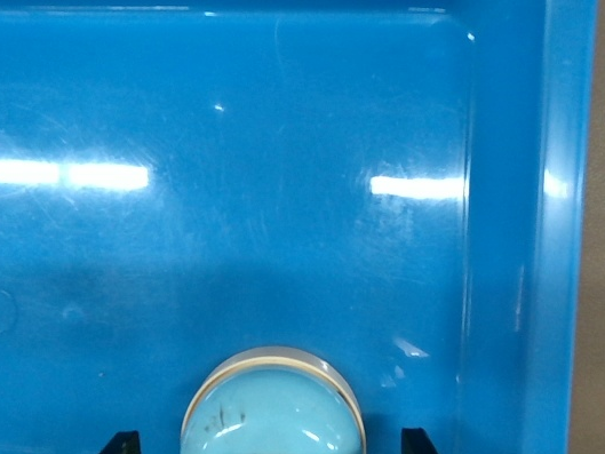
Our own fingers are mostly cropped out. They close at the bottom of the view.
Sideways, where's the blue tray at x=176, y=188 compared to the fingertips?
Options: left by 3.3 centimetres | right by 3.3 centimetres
left by 3.3 centimetres
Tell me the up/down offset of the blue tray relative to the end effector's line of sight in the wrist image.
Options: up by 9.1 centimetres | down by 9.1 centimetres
up by 9.1 centimetres
